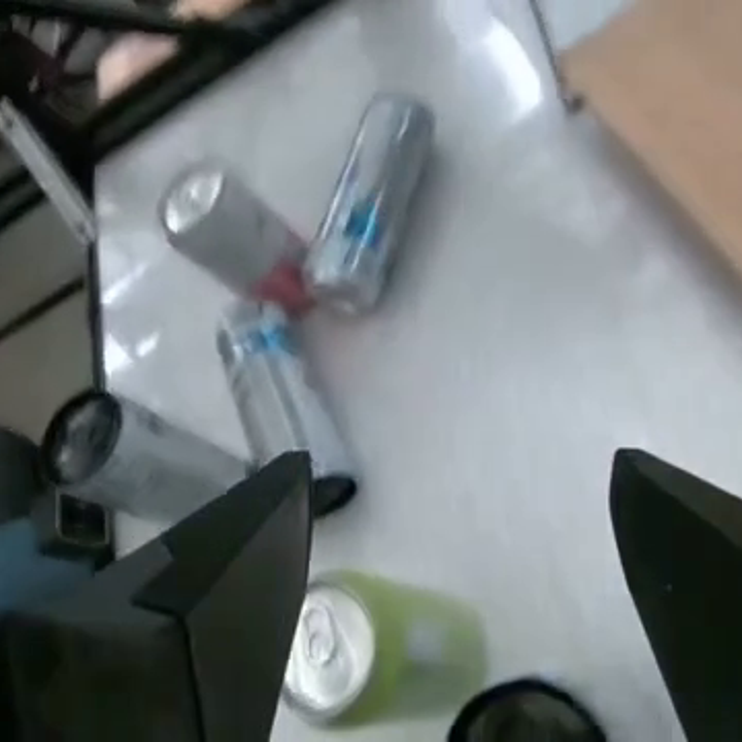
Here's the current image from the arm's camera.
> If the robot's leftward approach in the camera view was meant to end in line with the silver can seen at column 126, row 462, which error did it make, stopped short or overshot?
stopped short
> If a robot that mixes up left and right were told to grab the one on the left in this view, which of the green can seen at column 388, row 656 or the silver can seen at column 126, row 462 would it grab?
the green can
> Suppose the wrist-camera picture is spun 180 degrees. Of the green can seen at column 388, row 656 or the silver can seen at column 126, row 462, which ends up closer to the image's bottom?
the silver can
